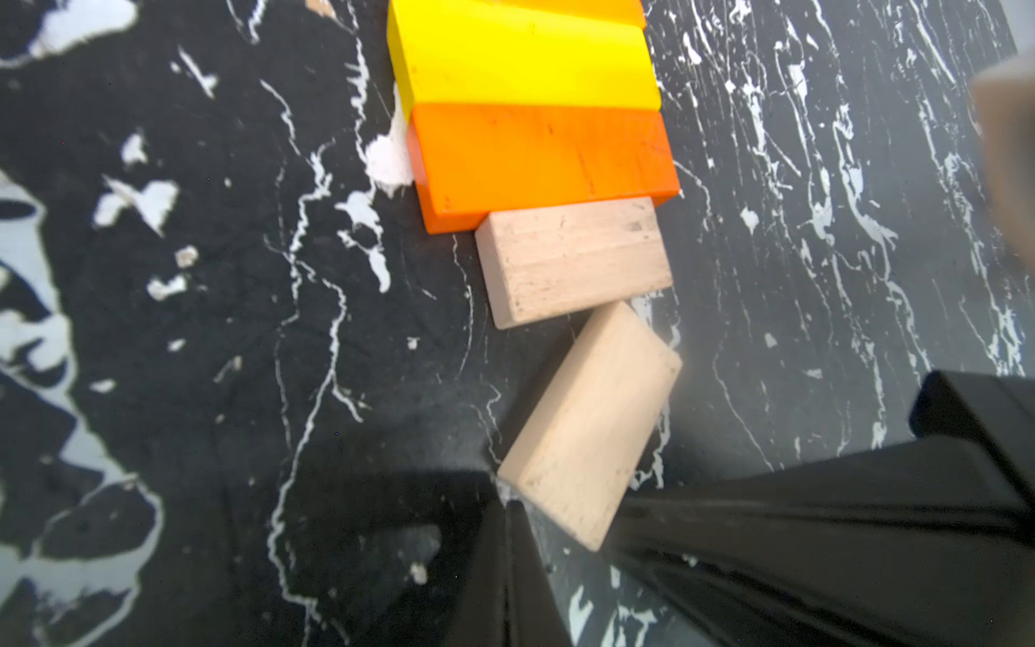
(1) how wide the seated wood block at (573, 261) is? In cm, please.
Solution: ~2.8 cm
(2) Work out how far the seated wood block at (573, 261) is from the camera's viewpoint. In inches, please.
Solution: ~4.1 in
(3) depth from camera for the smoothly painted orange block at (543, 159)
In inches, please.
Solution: ~4.1 in
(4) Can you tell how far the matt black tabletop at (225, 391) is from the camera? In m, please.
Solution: ~0.081 m
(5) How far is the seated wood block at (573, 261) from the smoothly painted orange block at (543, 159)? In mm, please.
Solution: ~28 mm
